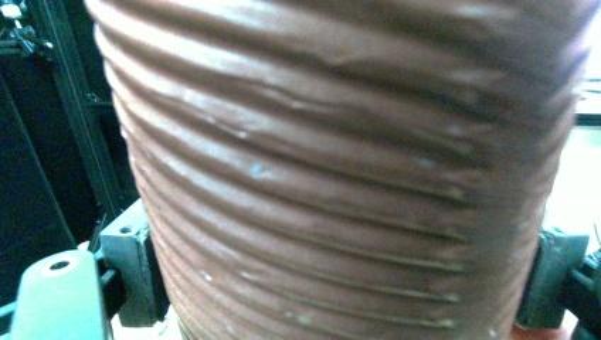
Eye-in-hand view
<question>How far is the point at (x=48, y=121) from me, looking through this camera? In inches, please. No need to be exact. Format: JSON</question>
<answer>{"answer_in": 44}</answer>
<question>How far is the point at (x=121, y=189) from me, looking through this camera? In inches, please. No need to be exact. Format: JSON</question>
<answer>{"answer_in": 54}</answer>
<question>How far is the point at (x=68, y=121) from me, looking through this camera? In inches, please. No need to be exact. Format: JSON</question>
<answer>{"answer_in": 47}</answer>
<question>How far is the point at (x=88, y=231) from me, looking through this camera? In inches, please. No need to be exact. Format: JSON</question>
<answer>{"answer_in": 52}</answer>
